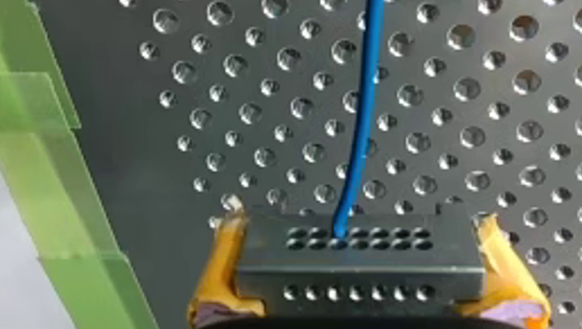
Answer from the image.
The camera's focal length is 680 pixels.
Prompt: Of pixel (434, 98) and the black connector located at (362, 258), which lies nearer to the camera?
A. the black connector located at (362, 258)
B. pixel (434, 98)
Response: A.

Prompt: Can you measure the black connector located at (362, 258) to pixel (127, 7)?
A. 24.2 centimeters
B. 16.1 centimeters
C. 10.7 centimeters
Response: B.

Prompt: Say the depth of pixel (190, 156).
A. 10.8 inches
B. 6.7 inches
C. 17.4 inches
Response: A.

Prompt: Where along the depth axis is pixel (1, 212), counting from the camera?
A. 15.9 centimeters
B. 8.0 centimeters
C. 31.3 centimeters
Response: C.

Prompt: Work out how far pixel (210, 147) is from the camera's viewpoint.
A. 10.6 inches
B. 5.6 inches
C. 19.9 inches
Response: A.

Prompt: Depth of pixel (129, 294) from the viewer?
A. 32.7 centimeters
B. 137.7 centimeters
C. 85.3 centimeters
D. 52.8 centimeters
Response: A.

